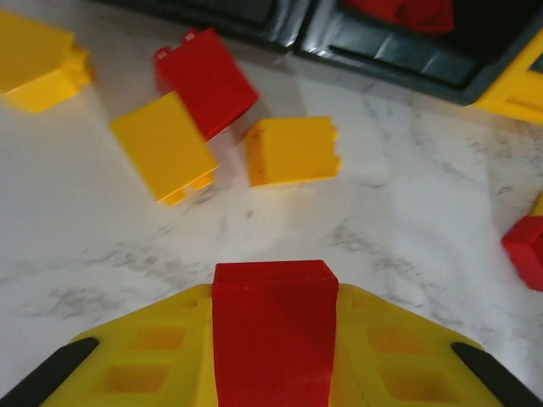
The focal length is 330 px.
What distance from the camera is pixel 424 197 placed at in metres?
0.23

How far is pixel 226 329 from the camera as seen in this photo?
75 millimetres

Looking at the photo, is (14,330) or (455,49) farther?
(455,49)

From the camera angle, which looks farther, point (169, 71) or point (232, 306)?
point (169, 71)

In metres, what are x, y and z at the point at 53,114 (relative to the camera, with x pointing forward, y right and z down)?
(0.157, -0.104, -0.042)

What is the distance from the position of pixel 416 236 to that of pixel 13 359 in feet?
0.77

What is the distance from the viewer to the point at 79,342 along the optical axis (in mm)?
63

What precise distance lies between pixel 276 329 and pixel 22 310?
14.0cm

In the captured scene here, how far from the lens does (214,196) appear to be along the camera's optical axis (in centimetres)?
18.2

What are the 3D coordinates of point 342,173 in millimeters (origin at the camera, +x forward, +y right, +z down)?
(207, 45, -18)

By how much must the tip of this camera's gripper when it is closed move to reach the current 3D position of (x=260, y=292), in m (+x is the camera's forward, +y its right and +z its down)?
(-0.017, -0.003, -0.008)

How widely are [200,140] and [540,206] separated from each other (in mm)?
264

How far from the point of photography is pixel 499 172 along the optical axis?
0.820 ft

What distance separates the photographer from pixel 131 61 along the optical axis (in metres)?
0.17

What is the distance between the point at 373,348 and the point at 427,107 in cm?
20.5

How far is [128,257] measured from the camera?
0.550ft

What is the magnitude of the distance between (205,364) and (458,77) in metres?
0.20

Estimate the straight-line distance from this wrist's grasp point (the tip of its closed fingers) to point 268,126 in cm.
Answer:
9.1

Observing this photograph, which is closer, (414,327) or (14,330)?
(414,327)

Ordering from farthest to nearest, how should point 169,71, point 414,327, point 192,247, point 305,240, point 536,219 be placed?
point 536,219, point 305,240, point 192,247, point 169,71, point 414,327

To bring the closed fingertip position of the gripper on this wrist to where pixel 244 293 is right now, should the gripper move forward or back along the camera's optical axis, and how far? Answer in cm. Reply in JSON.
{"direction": "back", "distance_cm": 1.7}

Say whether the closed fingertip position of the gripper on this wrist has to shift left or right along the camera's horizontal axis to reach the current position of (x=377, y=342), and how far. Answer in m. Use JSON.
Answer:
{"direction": "right", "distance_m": 0.022}

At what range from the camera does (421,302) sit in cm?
22.6

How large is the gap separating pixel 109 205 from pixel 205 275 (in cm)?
6.1

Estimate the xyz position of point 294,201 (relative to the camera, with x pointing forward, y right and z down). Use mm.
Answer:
(197, 14, 0)

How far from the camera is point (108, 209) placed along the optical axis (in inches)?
6.49

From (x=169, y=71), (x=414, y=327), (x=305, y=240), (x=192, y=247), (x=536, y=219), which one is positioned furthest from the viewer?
(x=536, y=219)
